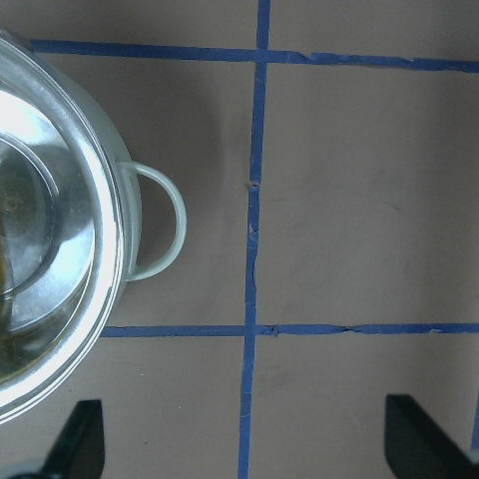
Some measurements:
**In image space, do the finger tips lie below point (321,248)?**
yes

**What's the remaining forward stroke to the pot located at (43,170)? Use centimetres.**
18.6 centimetres

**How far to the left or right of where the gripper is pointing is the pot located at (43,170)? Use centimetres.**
13.2 centimetres to the left

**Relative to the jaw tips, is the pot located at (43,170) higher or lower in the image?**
higher

